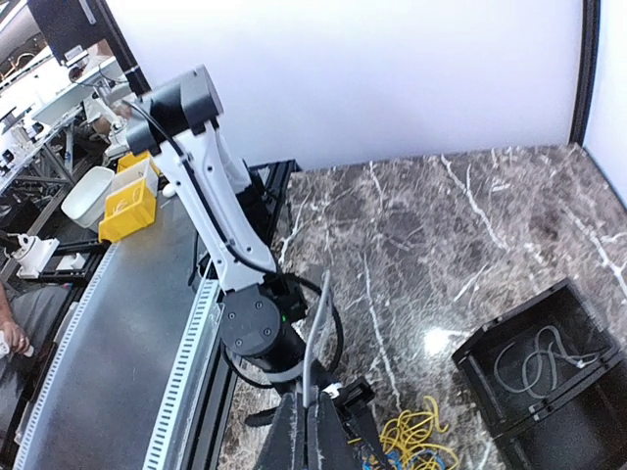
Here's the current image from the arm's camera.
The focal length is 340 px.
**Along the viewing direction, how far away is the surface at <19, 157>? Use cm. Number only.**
225

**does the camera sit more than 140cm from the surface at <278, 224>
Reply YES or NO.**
NO

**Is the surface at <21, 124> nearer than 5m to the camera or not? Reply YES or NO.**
YES

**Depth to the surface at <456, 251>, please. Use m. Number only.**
0.51

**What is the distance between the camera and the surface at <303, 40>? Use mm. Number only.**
590

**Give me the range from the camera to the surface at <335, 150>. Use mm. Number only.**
780

